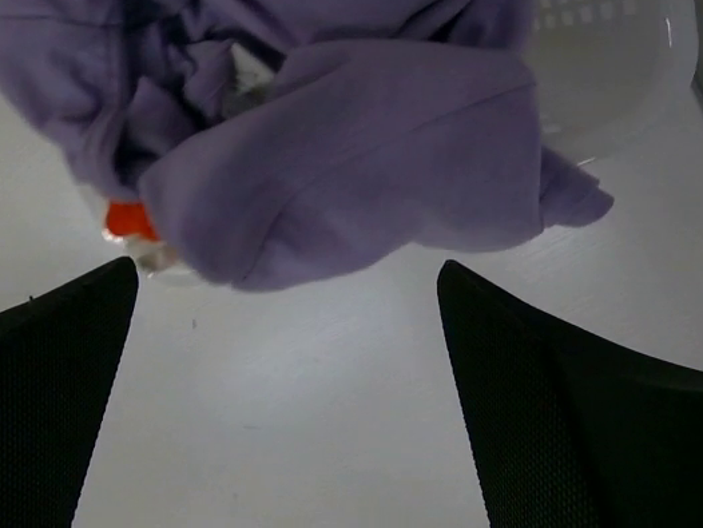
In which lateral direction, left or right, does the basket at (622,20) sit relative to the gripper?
Right
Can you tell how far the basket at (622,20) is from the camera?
22.8 centimetres
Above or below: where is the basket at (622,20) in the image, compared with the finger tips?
Above
